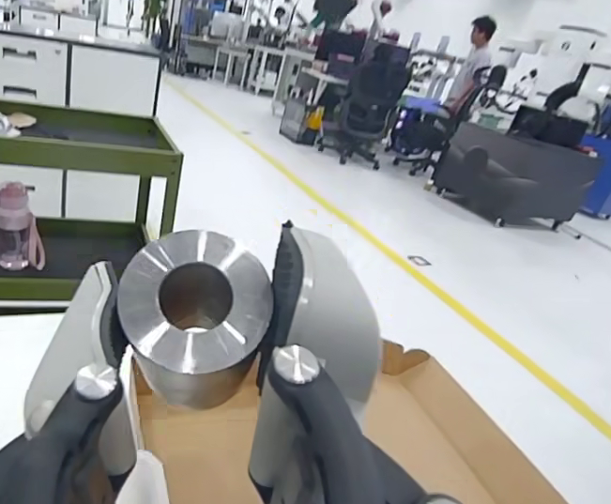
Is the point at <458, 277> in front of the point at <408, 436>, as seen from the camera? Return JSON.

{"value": false}

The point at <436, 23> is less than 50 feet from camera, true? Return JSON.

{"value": true}

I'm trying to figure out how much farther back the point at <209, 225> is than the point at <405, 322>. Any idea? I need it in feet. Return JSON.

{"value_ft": 1.1}

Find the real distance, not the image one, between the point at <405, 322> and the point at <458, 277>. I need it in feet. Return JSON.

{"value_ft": 2.2}

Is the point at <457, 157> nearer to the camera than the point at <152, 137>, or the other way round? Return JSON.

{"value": "point at <152, 137>"}

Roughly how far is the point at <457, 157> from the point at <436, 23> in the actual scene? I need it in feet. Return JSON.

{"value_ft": 10.7}

